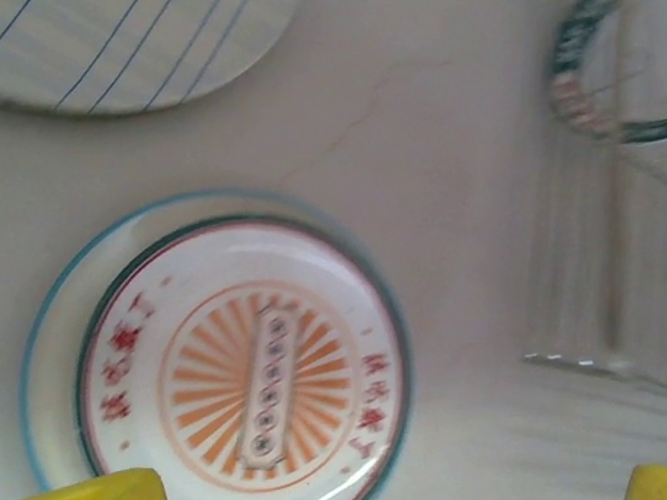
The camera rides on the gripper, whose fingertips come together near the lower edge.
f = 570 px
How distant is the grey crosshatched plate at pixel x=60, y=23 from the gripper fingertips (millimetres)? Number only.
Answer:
287
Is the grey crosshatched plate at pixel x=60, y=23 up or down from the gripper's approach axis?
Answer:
up
